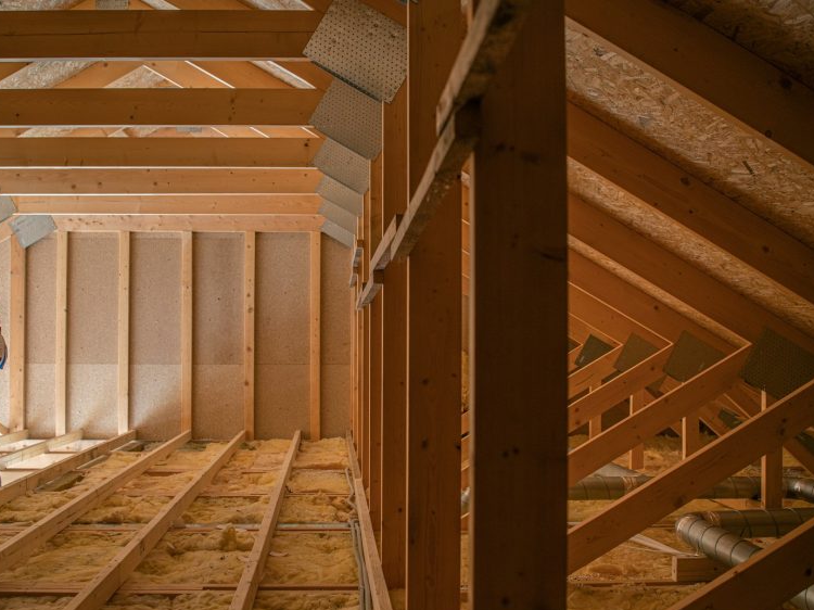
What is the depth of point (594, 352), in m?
5.766
